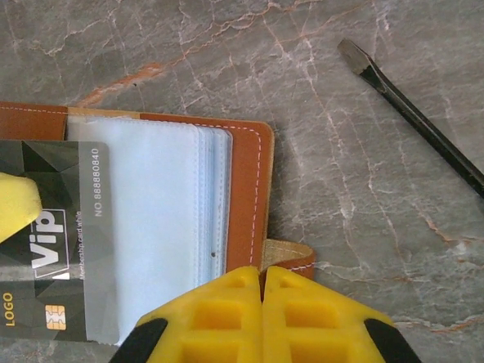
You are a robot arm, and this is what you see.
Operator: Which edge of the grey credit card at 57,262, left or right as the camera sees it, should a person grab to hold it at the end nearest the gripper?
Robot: right
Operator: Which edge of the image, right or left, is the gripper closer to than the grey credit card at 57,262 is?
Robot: right
